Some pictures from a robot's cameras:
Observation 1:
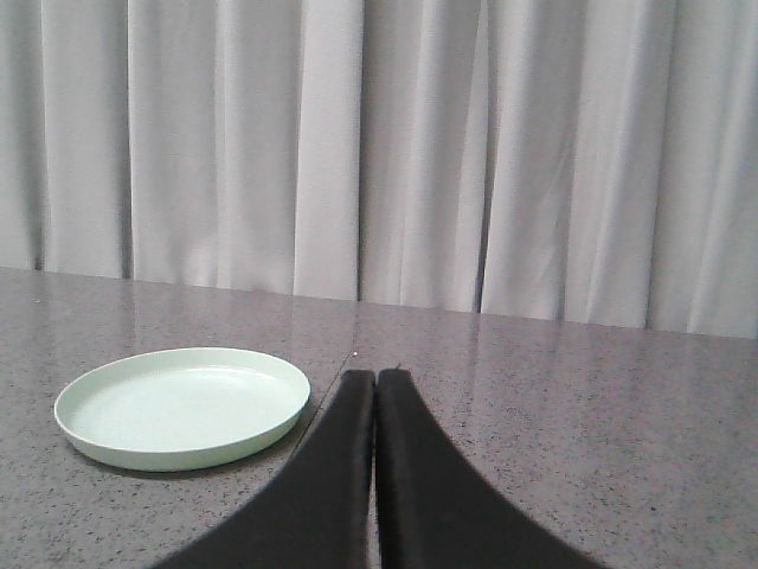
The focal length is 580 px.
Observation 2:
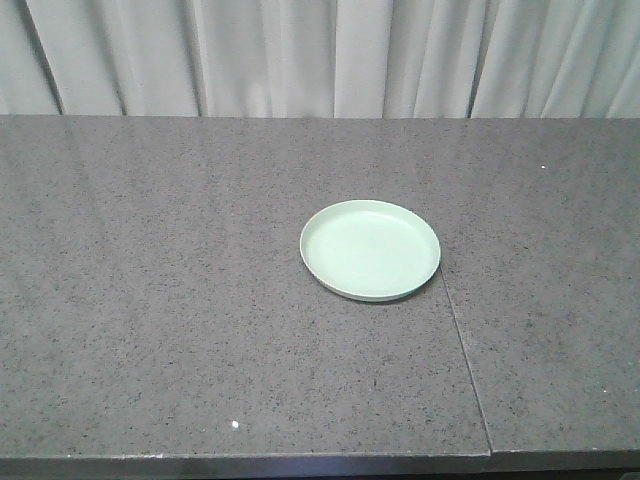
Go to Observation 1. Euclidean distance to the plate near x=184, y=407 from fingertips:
390 millimeters
